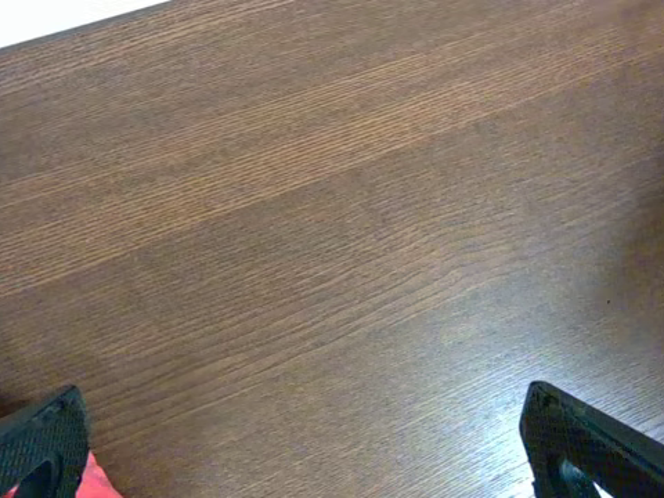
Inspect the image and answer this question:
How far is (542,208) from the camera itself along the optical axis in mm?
322

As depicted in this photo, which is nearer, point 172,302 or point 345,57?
point 172,302

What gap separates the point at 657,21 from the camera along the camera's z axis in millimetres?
360

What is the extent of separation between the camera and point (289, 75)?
298 mm

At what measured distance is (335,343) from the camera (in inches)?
11.14

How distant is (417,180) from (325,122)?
7.3cm

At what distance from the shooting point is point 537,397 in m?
0.09

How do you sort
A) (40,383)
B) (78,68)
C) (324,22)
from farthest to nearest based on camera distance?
(324,22) > (78,68) > (40,383)

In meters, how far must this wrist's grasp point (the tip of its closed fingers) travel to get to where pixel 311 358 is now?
0.19

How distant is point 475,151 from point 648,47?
0.17 meters

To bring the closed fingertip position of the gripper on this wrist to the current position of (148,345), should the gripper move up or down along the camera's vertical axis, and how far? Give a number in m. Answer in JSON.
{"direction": "down", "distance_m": 0.024}

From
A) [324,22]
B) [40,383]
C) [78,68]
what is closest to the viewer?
[40,383]

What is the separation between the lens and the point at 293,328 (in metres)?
0.28

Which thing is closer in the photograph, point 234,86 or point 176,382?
point 176,382

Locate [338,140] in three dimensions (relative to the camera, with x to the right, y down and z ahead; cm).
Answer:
(0.4, -7.2, 29.9)

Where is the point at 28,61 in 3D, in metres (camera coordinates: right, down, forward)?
(-0.189, -0.117, 0.267)

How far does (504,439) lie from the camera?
0.971ft

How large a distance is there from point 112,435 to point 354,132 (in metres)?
0.24

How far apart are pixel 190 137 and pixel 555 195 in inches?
9.99

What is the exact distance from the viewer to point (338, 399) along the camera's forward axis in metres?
0.28

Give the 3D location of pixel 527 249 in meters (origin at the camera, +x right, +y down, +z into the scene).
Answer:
(0.134, 0.000, 0.316)

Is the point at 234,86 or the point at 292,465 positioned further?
the point at 234,86

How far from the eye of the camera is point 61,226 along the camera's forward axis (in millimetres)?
260

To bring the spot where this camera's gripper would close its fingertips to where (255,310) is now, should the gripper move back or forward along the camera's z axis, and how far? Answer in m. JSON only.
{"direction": "forward", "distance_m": 0.181}

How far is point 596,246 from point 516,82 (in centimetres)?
13.1

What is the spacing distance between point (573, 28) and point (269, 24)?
22.9 centimetres

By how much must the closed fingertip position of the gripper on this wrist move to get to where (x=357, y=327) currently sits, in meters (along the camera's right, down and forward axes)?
(0.022, 0.016, 0.192)
